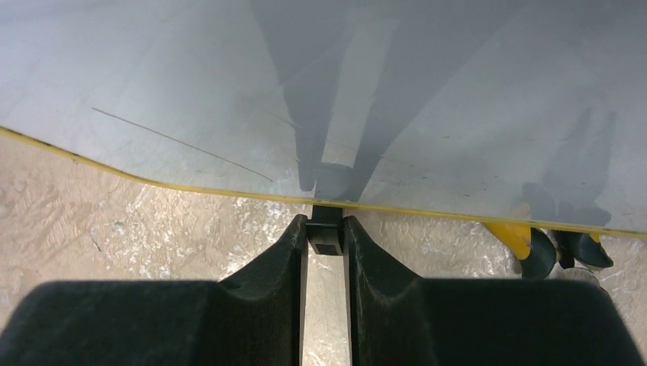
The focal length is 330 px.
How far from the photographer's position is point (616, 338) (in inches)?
1.19

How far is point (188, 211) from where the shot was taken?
0.618ft

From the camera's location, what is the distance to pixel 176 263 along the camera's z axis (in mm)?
194

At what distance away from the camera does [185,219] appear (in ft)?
0.62

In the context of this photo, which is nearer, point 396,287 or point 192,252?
point 396,287

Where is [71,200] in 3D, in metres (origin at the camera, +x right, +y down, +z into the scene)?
(-0.164, 0.008, 0.208)

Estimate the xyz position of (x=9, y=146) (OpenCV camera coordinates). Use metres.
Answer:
(-0.210, -0.027, 0.215)

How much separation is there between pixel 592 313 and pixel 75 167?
0.25 meters

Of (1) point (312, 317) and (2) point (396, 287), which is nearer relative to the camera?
(2) point (396, 287)

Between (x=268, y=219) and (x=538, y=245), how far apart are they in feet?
0.41

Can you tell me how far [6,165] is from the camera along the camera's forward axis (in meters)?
0.22

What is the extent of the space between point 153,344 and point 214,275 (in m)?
0.16

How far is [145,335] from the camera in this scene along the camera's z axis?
3.5cm

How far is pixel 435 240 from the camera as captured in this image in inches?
6.21

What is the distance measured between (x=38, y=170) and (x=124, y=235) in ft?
0.25

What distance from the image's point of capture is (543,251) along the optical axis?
0.14 metres

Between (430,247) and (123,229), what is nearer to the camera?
(430,247)
